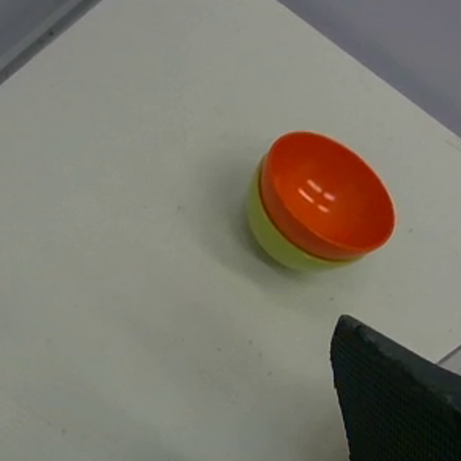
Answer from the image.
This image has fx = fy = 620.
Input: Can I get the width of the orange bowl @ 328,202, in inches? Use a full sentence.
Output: The span of the orange bowl @ 328,202 from edge to edge is 4.4 inches.
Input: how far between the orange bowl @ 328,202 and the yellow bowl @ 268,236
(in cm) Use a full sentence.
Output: The distance of the orange bowl @ 328,202 from the yellow bowl @ 268,236 is about 7.0 centimeters.
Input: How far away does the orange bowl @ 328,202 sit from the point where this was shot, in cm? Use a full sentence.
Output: The orange bowl @ 328,202 is at a depth of 50.1 centimeters.
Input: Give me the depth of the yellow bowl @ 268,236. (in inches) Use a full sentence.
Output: Relative to the camera, the yellow bowl @ 268,236 sits at a depth of 18.4 inches.
